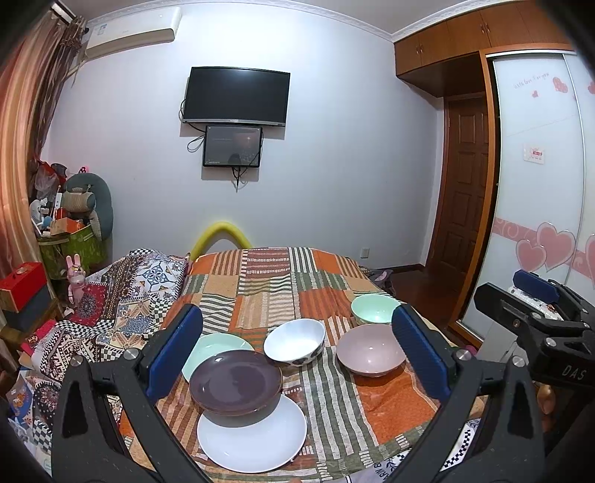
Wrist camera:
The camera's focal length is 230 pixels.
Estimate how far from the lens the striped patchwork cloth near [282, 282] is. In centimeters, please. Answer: 82.4 cm
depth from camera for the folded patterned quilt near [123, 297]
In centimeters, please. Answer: 63.7 cm
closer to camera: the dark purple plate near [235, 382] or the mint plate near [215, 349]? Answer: the dark purple plate
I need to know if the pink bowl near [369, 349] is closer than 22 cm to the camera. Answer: no
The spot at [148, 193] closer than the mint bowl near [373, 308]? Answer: no
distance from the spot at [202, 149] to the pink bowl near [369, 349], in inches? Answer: 60.5 in
